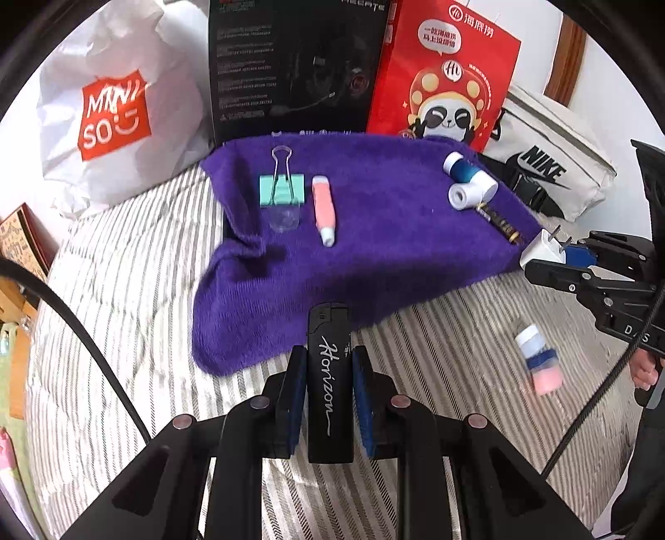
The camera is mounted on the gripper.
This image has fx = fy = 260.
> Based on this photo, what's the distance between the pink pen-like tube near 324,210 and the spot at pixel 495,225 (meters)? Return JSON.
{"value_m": 0.202}
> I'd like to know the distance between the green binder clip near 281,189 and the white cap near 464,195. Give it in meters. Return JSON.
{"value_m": 0.194}
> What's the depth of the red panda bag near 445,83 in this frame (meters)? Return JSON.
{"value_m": 0.239}
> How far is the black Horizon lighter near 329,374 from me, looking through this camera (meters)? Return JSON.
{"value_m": 0.112}
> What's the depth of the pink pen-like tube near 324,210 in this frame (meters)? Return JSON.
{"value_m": 0.206}
